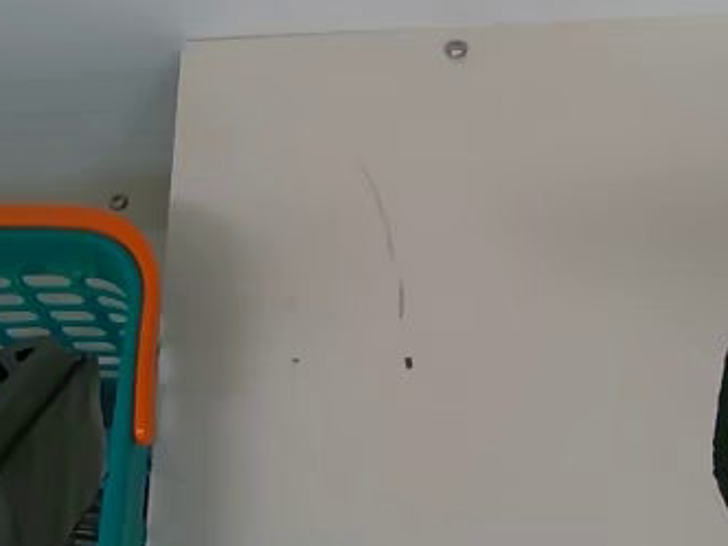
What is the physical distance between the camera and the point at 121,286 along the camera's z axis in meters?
0.46

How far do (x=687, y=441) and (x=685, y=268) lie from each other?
97 millimetres

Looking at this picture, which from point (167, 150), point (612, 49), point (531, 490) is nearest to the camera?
point (531, 490)

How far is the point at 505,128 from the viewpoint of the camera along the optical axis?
0.50 metres

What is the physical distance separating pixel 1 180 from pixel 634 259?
18.49 inches

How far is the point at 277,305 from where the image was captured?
462 millimetres

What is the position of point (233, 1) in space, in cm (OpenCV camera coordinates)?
(-7.6, -16.1, 51.9)

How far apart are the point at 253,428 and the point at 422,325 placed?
100mm

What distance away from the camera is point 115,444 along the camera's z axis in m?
0.37

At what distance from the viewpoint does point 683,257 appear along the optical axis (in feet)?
1.49

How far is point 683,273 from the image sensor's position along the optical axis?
0.45m

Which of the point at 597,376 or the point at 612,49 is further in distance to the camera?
the point at 612,49

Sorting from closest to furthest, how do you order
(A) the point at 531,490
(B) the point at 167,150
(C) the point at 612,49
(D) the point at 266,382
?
(A) the point at 531,490 → (D) the point at 266,382 → (C) the point at 612,49 → (B) the point at 167,150

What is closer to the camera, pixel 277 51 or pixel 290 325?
pixel 290 325

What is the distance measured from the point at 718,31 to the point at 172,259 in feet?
1.19

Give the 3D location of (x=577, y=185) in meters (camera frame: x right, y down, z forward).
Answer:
(0.123, -0.050, 0.481)

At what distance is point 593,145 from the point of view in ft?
1.61

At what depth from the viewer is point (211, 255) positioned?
47.9 centimetres

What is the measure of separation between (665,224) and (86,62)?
0.37 metres

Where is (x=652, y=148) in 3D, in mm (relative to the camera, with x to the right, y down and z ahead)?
(170, -74, 488)

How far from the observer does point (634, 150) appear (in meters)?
0.49

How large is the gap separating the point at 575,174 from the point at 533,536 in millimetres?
205
